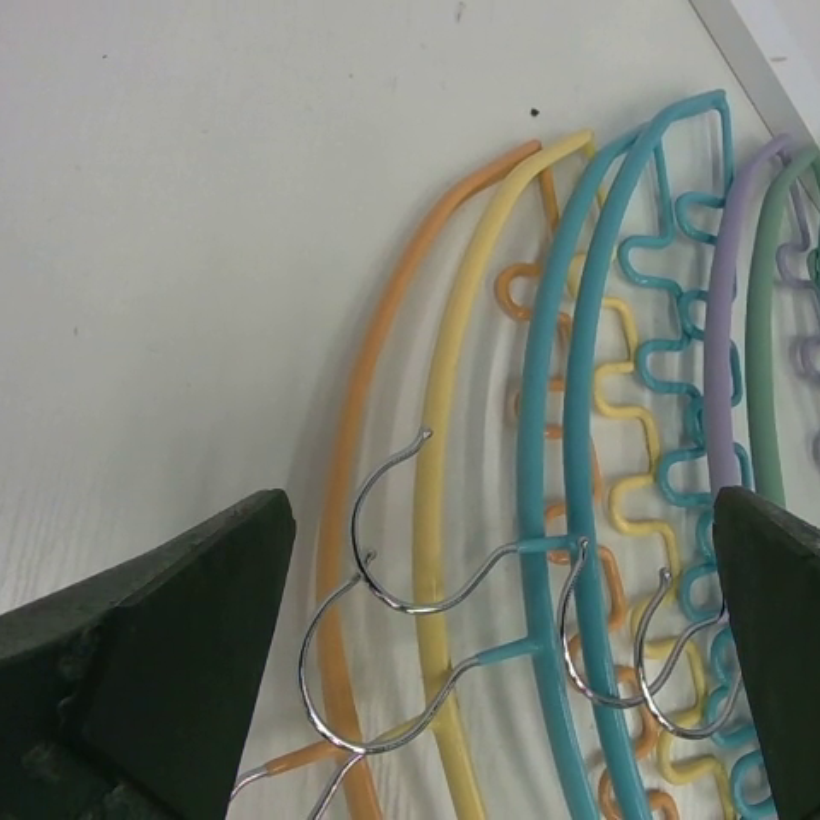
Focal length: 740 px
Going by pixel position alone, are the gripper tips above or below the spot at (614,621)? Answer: above
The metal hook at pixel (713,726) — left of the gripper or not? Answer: no
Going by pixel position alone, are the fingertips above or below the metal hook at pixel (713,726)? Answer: above
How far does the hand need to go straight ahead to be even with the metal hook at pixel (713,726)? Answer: around 5 millimeters
